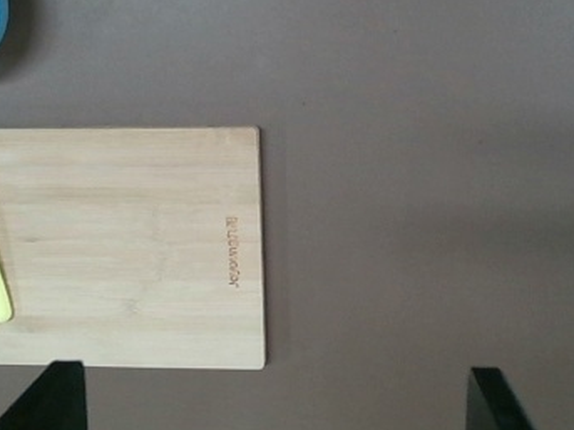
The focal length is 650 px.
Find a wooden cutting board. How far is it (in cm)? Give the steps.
Position in the image: (124, 230)
Edges: (88, 128), (90, 363)
Span in the image = √((90 − 88)² + (363 − 128)²) = 235 px
True span ≈ 23.5 cm
Distance from the camera = focal length × true span / span in the image = 650 × 23.5 / 235 = 65.0 cm
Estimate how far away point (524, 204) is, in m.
0.610
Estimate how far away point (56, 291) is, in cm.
63.0
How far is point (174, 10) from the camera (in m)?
0.593
